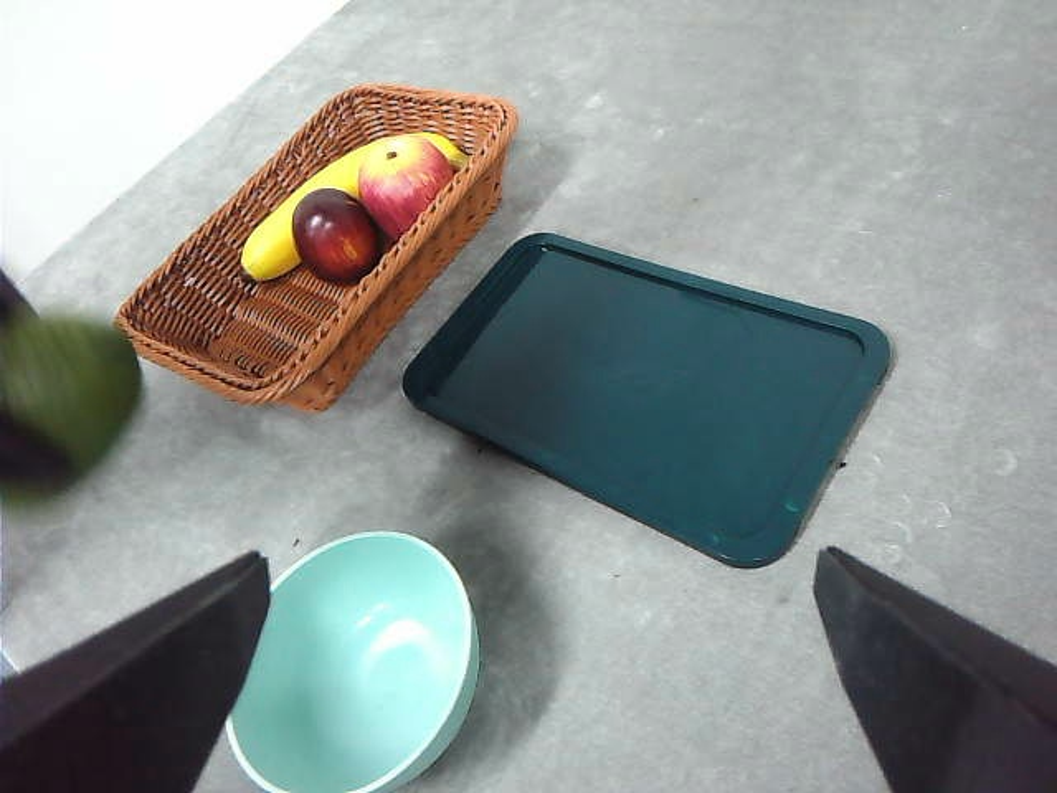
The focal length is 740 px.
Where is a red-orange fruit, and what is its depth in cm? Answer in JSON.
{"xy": [403, 180], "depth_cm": 51.6}
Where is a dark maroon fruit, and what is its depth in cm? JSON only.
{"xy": [336, 235], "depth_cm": 52.2}
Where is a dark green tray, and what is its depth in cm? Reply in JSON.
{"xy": [653, 387], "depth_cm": 43.9}
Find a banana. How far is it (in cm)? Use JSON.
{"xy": [273, 245], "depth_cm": 55.6}
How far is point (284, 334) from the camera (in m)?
0.55
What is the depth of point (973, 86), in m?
0.52
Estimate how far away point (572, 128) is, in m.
0.62
